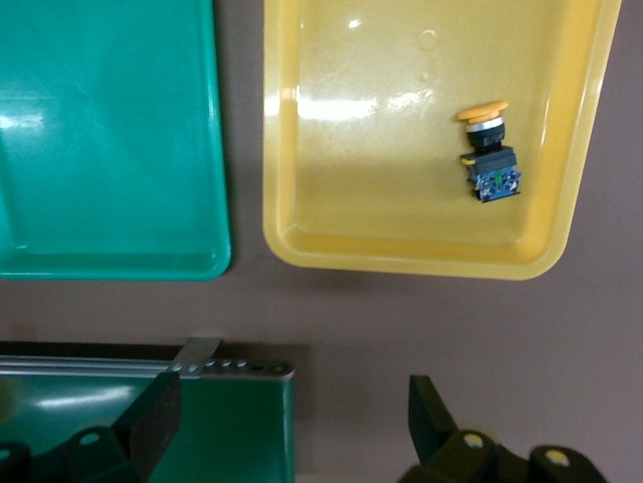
Relative to where the gripper currently aims, the green tray at (99, 132) lies 20 cm to the left and 14 cm up.
Horizontally, the yellow tray at (402, 221) is offset from the gripper to the right.
The gripper is lined up with the yellow-capped button at (489, 151) once it moves 15 cm to the right and 12 cm up.
The forward distance from the fingertips along the tool axis to the yellow-capped button at (489, 151) is 17 cm.
The green tray at (99, 132) lies ahead of the gripper tips, along the gripper axis, by 21 cm.
